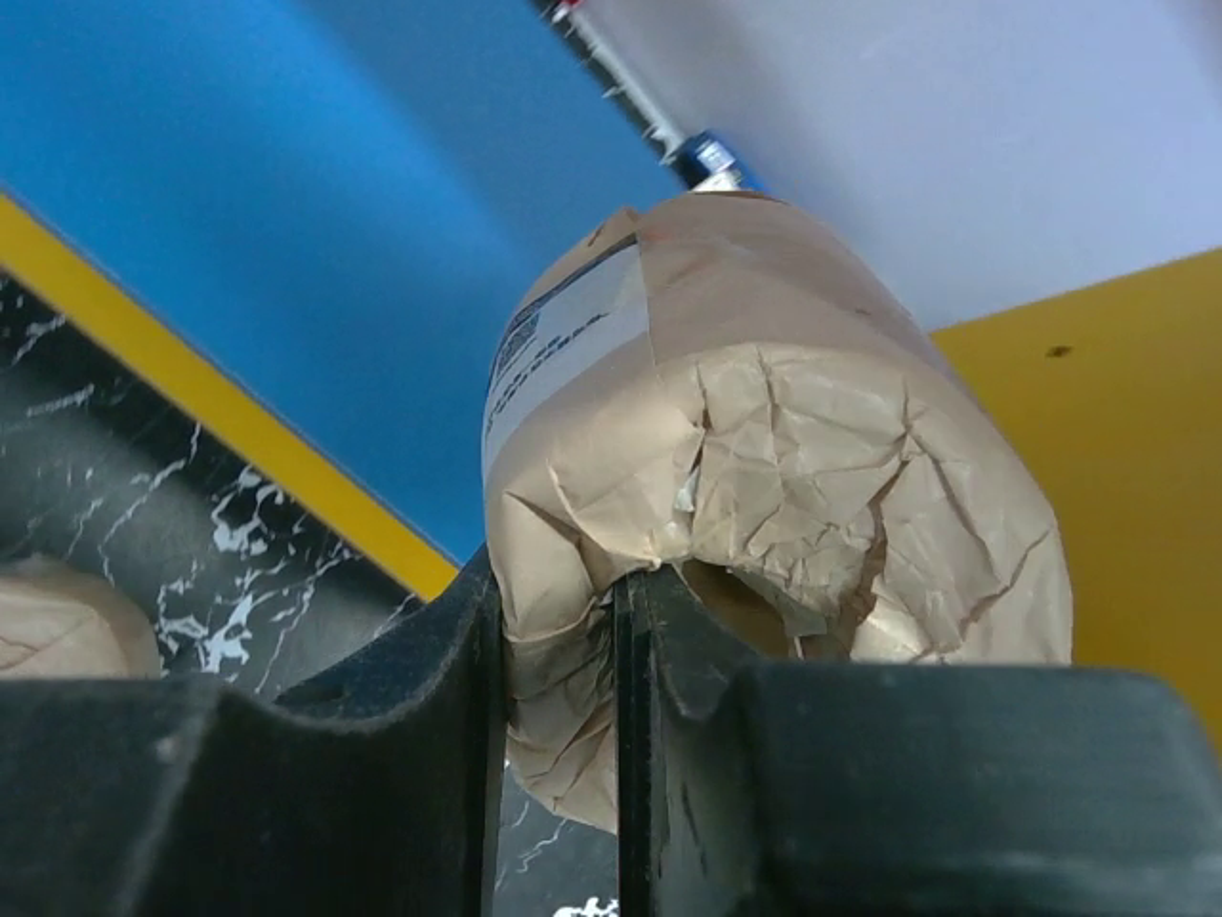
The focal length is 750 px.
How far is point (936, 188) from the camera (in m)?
0.491
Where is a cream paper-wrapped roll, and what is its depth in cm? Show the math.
Location: (715, 392)
Edges: (494, 566), (967, 391)
Span in pixels = √((967 − 494)² + (566 − 391)²) = 504 px
Physical span ≈ 7.6 cm
Depth = focal length × physical span / span in pixels = 750 × 7.6 / 504 = 11.3 cm
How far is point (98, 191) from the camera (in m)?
0.228
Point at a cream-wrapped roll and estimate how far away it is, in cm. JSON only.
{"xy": [69, 625], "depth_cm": 23.6}
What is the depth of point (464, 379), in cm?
28.2
